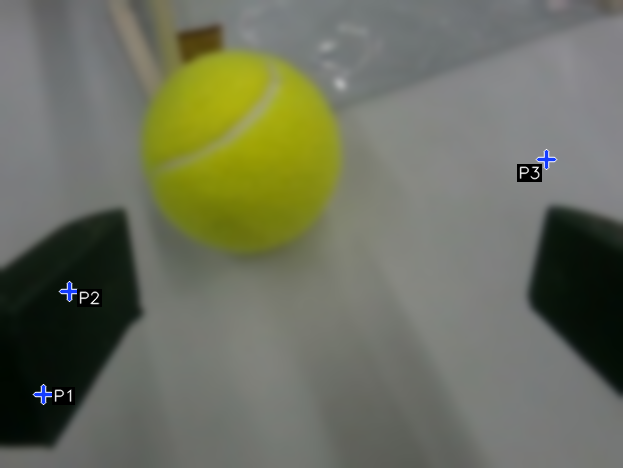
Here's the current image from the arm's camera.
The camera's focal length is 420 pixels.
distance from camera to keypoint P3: 184 mm
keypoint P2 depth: 68 mm
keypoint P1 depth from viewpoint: 61 mm
